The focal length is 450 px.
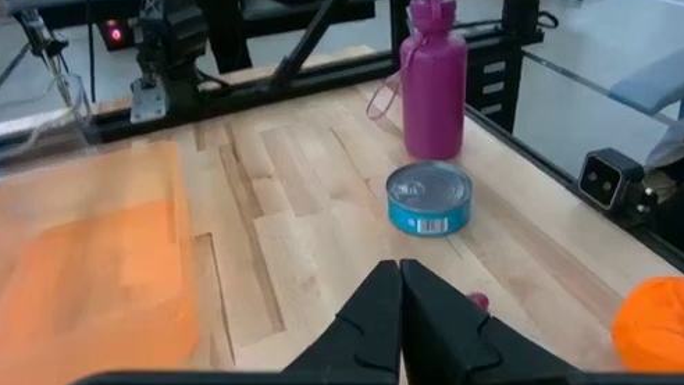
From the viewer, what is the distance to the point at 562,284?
0.366m

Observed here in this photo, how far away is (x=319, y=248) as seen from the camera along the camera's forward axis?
0.435 metres

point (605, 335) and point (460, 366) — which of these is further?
point (605, 335)

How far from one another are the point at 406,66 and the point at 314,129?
0.620ft

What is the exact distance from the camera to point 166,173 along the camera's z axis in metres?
0.514

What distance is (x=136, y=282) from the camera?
1.393 feet

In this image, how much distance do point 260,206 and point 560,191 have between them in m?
0.323

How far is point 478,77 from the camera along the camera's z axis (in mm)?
817

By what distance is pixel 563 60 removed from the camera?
292.9 centimetres

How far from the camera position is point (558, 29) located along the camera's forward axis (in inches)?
133.65

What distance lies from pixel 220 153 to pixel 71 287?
0.246 metres

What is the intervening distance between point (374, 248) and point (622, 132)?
2.212 meters

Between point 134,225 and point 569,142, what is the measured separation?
6.970ft

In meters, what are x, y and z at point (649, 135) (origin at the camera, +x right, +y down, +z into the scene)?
(1.480, -0.274, 2.096)

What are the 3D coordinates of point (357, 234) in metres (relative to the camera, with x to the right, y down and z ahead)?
(0.016, 0.041, 0.446)

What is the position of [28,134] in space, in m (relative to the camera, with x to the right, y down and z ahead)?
(-0.459, -0.085, 0.672)

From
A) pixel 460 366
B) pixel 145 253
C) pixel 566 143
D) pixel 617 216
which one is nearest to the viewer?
pixel 460 366

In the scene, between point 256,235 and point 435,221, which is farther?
point 256,235

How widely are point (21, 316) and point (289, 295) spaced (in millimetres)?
240

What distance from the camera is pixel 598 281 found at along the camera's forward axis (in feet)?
1.189

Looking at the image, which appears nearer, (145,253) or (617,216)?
(617,216)

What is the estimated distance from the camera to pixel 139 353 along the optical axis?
1.083 ft

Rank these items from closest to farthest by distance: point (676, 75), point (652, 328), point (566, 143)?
point (652, 328), point (676, 75), point (566, 143)
